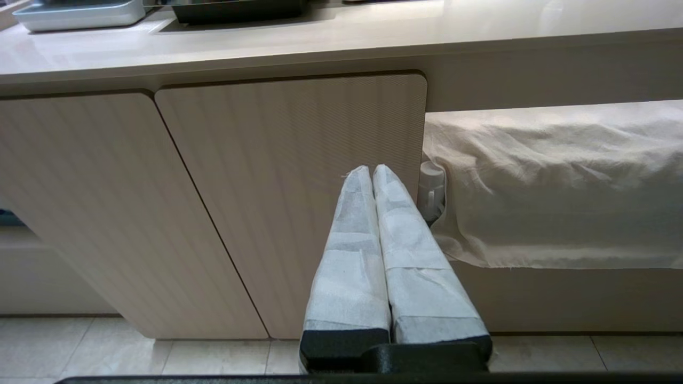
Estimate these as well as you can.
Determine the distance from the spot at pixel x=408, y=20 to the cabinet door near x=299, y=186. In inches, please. 12.9 inches
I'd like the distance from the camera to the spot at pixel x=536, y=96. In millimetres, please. 509 millimetres
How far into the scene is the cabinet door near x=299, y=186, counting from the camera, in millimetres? 631 millimetres
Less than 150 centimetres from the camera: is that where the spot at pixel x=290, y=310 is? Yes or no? yes
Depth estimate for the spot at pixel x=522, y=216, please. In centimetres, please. 79.3 centimetres
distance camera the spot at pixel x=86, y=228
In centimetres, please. 74.7 centimetres
